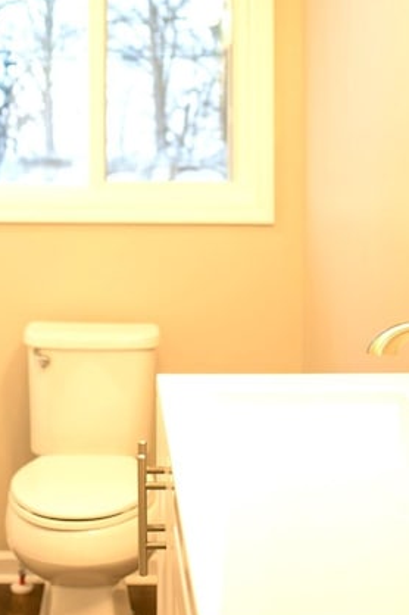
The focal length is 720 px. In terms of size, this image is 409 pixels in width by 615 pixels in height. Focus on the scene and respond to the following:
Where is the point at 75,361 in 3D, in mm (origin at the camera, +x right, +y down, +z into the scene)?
(-375, 150, 2100)

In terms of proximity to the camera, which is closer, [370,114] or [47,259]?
[370,114]

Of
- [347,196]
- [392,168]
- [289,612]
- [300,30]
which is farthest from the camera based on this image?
[300,30]

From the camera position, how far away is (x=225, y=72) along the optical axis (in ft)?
7.61

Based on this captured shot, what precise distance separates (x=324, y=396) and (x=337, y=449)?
0.30 ft

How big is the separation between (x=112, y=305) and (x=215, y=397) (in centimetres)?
117

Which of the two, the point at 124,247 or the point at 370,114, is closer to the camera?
the point at 370,114

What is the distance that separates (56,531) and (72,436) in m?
0.43

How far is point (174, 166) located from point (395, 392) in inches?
52.9

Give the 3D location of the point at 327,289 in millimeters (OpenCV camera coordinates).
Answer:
(336, -62, 2079)

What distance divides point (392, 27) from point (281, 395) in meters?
0.81

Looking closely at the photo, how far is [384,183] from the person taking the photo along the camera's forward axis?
1.58 metres

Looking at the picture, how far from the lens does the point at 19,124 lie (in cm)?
228

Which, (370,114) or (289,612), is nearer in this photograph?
(289,612)

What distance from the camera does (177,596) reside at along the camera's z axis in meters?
0.94

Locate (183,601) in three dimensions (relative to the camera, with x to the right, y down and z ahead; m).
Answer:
(-0.03, 0.30, 0.82)

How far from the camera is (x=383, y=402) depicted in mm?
1196

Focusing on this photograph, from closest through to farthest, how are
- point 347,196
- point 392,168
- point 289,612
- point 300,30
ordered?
point 289,612 < point 392,168 < point 347,196 < point 300,30

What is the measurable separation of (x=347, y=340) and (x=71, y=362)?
0.77 m

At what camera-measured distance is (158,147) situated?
7.64 ft

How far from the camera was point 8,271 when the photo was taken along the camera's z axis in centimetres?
223

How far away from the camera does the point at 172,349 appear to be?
7.61 ft

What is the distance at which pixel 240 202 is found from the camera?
2308 millimetres
